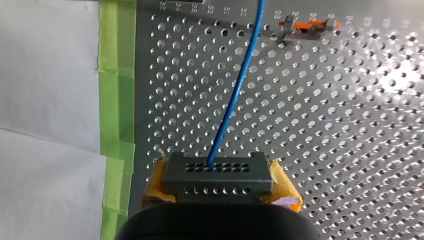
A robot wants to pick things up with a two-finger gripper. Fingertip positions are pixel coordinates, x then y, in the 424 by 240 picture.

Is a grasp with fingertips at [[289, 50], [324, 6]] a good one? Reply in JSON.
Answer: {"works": true}

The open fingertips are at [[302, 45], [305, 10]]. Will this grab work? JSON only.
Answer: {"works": true}

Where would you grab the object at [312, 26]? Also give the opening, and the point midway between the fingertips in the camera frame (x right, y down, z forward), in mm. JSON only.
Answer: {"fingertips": [[298, 50], [306, 5]], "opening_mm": 32, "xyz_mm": [67, -76, 228]}

